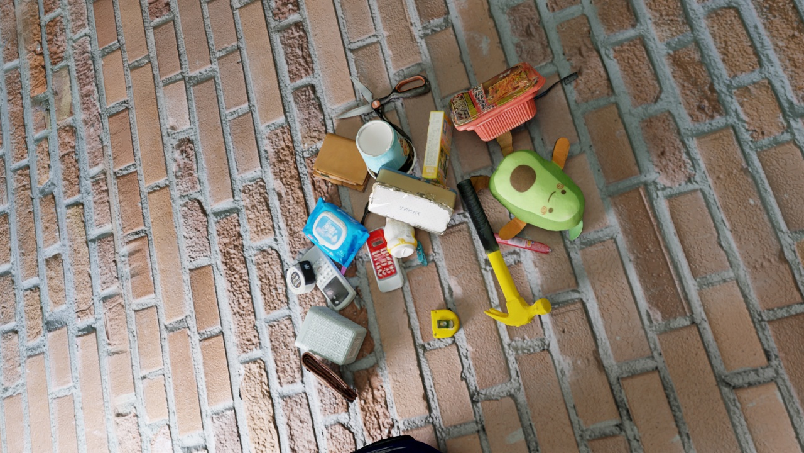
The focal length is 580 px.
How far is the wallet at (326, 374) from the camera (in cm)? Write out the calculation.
Opposite edges: (301, 355), (356, 398)
Real size ≈ 14.1 cm
Size in the image = √((356 - 301)² + (398 - 355)²) = 70 px
Depth = focal length × real size / size in the image = 580 × 14.1 / 70 = 116.8 cm
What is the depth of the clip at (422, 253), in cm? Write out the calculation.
Opposite edges: (417, 241), (425, 266)
Real size ≈ 5.5 cm
Size in the image = √((425 - 417)² + (266 - 241)²) = 26 px
Depth = focal length × real size / size in the image = 580 × 5.5 / 26 = 122.7 cm
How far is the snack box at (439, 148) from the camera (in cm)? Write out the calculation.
Opposite edges: (443, 111), (433, 181)
Real size ≈ 14.7 cm
Size in the image = √((443 - 433)² + (181 - 111)²) = 71 px
Depth = focal length × real size / size in the image = 580 × 14.7 / 71 = 120.1 cm
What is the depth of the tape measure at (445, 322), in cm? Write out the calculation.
Opposite edges: (444, 308), (444, 338)
Real size ≈ 5.9 cm
Size in the image = 338 - 308 = 30 px
Depth = focal length × real size / size in the image = 580 × 5.9 / 30 = 114.1 cm
